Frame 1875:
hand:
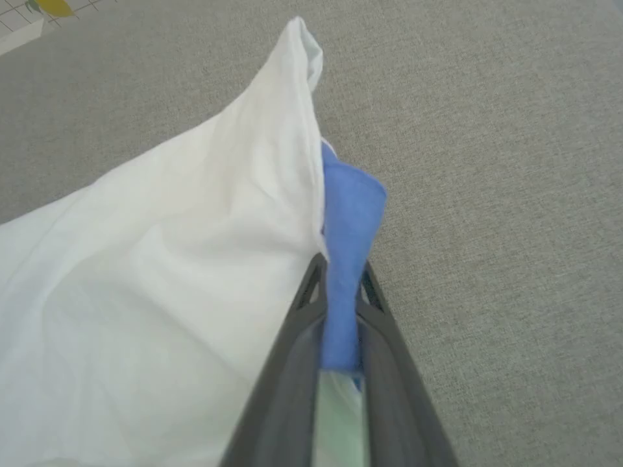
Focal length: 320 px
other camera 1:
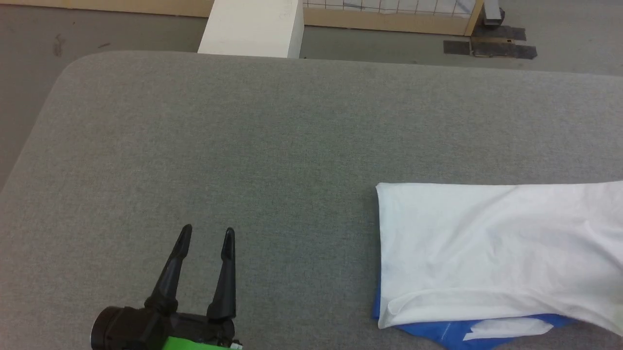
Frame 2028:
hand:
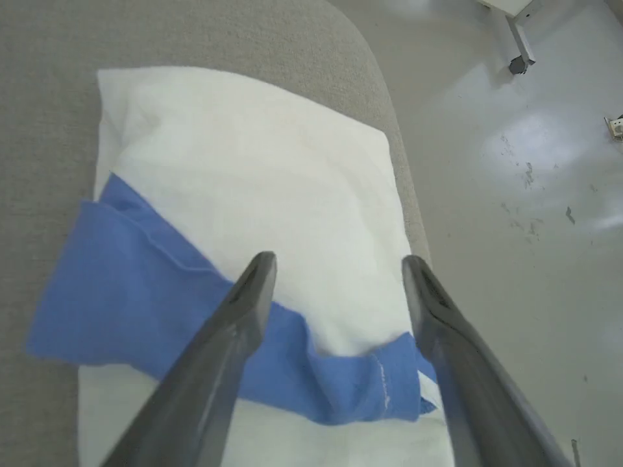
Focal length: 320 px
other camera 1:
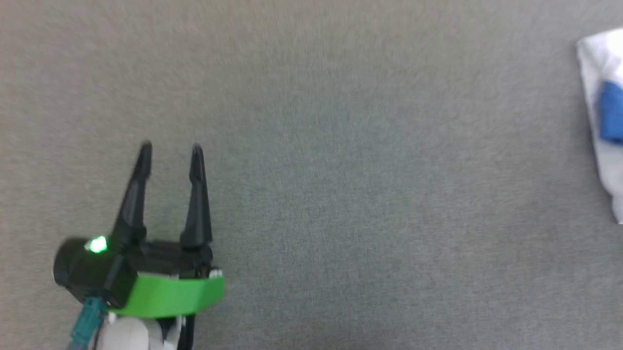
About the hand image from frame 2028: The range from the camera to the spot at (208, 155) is 0.139 m.
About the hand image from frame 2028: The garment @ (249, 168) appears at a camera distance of 0.148 m.
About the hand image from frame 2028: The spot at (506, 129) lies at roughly 0.963 m from the camera.
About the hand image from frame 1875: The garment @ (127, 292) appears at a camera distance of 0.172 m.
